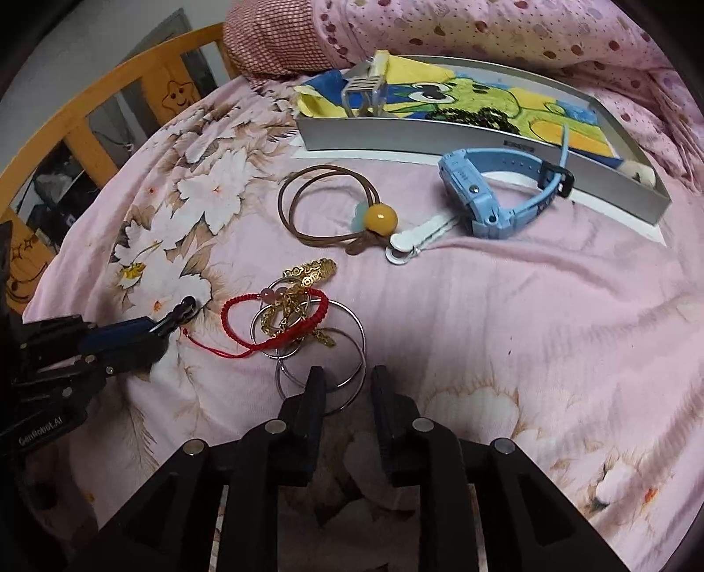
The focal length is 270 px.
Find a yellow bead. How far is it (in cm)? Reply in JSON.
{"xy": [379, 217], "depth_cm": 13.4}
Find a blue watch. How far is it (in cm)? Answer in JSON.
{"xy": [487, 219], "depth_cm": 11.6}
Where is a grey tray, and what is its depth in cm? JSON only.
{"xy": [375, 133], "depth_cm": 17.9}
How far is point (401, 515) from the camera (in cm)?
8.1
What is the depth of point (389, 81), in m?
0.273
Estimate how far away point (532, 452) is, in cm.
8.1
